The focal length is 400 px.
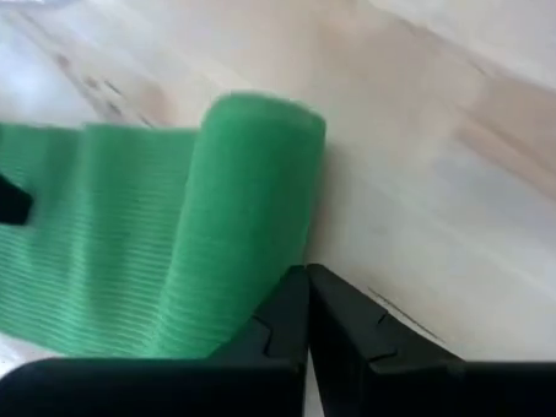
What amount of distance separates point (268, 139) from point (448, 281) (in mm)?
69

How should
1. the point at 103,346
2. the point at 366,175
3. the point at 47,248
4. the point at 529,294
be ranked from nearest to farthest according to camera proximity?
the point at 529,294 → the point at 366,175 → the point at 103,346 → the point at 47,248

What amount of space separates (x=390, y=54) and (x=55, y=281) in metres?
0.168

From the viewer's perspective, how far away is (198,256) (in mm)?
117

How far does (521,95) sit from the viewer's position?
120mm

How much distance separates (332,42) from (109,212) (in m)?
0.113

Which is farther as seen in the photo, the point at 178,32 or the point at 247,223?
the point at 178,32

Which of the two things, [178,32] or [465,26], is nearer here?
[465,26]

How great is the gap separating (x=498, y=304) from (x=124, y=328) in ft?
0.438

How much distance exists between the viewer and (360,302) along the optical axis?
3.12 inches

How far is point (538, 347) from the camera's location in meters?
0.108

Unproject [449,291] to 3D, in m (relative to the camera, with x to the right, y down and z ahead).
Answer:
(0.051, 0.025, 0.119)

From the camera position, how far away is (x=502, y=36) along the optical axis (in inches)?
4.92

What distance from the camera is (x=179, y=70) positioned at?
17.0cm

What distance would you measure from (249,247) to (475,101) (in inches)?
3.29

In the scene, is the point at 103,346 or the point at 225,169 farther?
the point at 103,346

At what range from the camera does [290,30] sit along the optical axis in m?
0.153

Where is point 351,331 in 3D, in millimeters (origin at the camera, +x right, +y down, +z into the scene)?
(12, 21, 67)

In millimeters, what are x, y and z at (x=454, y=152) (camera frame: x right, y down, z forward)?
(55, -17, 125)

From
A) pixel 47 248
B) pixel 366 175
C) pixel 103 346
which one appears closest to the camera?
pixel 366 175

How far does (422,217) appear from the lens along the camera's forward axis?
12.5 cm

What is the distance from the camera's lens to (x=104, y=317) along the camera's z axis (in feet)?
0.527
